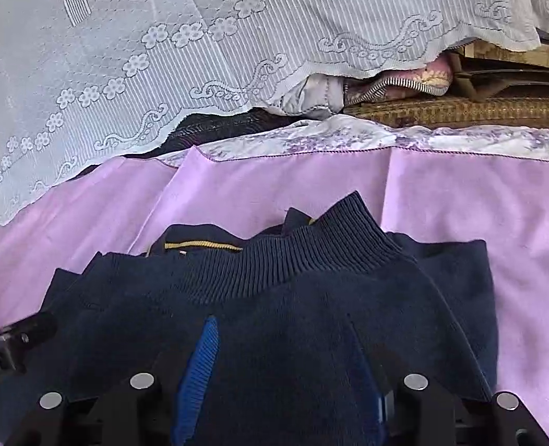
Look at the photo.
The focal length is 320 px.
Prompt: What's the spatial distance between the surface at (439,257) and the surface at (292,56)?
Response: 0.357m

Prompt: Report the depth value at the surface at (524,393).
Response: 0.109m

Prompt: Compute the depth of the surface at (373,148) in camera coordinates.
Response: 0.291m

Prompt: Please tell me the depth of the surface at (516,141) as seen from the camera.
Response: 0.243m

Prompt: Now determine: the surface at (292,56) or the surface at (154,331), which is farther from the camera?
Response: the surface at (292,56)

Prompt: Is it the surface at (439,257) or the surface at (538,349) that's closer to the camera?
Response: the surface at (538,349)

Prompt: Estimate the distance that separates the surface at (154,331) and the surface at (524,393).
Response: 0.224m

